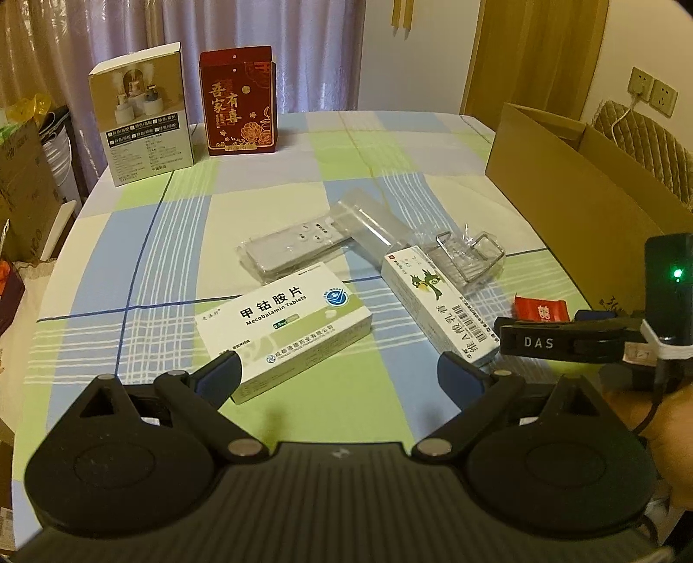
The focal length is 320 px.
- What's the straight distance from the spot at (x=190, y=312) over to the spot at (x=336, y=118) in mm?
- They're about 479 millimeters apart.
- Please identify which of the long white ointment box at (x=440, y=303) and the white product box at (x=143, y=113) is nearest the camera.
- The long white ointment box is closest.
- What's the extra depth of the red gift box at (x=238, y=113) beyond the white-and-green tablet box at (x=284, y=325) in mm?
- The red gift box at (x=238, y=113) is 174 millimeters farther back.
